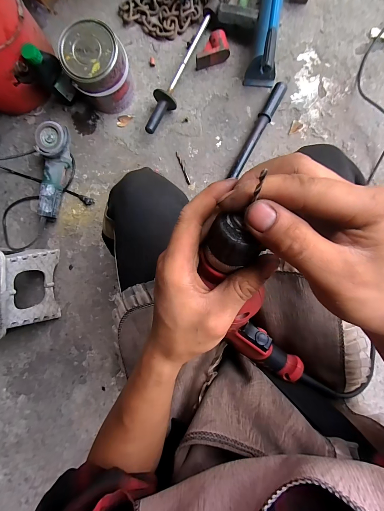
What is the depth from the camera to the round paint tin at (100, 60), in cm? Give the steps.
Edges: (71, 24), (126, 108)
Real span parallel to the image plane ≈ 28.8 cm
Span in pixels = sqrt((126 - 71)^2 + (108 - 24)^2) = 100 px
Focal length ≈ 250 px
Depth = focal length * real span / span in pixels = 250 * 28.8 / 100 = 72.0 cm
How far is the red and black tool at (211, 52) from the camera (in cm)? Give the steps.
Edges: (223, 30), (197, 70)
Real span parallel to the image plane ≈ 14.4 cm
Span in pixels = sqrt((223 - 197)^2 + (70 - 30)^2) = 48 px
Depth = focal length * real span / span in pixels = 250 * 14.4 / 48 = 75.0 cm
